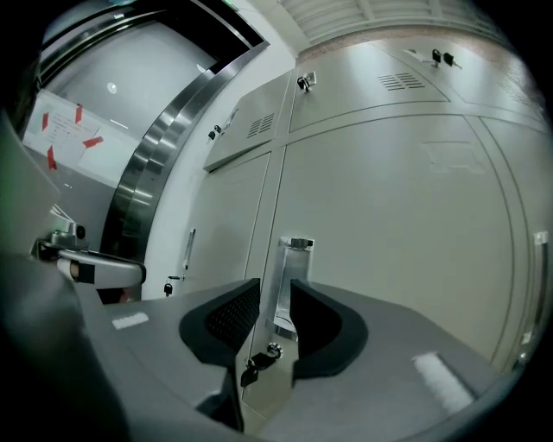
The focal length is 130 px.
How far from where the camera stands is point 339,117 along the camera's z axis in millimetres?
152

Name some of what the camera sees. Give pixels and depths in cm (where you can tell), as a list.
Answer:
- key (258,365)
- handle (292,257): 13.5 cm

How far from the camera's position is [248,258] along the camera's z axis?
6.76 inches

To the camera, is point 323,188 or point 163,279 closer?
point 323,188

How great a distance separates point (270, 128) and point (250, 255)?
9.99 inches

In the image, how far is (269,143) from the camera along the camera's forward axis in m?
0.229

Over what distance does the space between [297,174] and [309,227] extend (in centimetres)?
7.4

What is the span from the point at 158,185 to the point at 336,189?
0.432 meters

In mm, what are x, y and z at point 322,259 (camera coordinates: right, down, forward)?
(44, 40, 116)

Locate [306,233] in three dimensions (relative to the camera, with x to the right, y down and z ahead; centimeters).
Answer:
(3.2, 1.7, 13.4)

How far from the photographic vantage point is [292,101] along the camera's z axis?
23.7 cm

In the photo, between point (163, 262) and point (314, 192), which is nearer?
point (314, 192)

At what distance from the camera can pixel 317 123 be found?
0.567 feet

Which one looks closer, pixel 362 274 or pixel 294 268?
pixel 362 274

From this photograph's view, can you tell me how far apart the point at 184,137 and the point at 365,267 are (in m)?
0.547

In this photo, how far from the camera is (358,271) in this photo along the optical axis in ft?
0.311

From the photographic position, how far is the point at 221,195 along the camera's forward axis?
0.898 feet

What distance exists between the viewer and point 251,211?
0.197m
